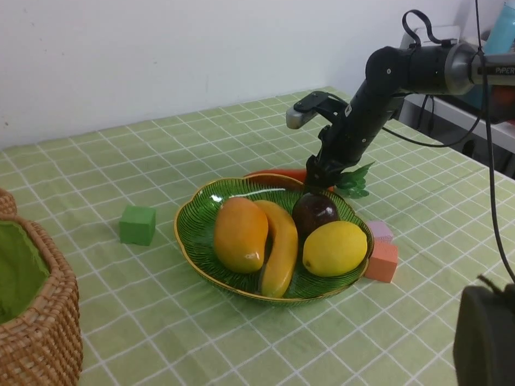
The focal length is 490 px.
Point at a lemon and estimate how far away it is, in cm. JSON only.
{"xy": [336, 243], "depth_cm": 58.4}
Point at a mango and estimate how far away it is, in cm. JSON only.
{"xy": [242, 218], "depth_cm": 59.6}
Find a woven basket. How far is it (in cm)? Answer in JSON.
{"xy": [25, 352], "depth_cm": 34.4}
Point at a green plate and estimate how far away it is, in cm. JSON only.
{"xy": [276, 188], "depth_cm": 71.3}
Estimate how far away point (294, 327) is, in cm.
55.1
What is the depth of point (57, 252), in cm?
40.3
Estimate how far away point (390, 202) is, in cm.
79.8
